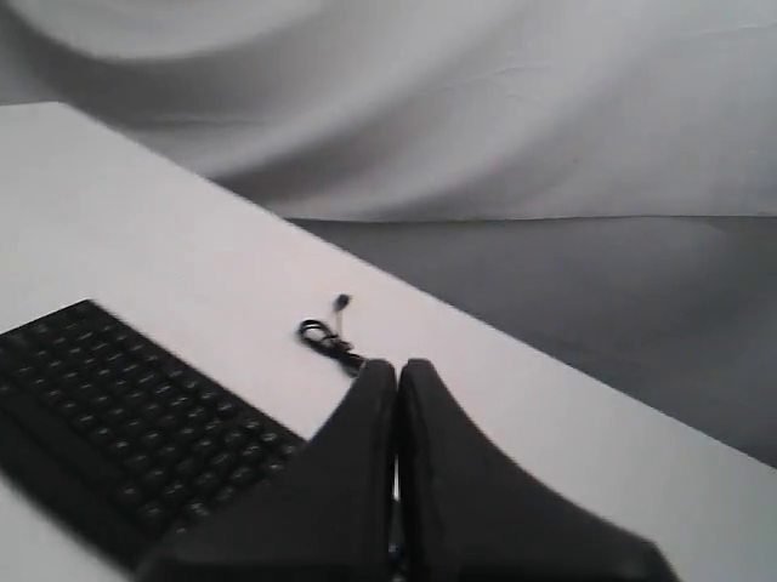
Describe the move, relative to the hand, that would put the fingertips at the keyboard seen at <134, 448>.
Left by 17.8 centimeters, down by 19.6 centimeters, forward by 25.6 centimeters

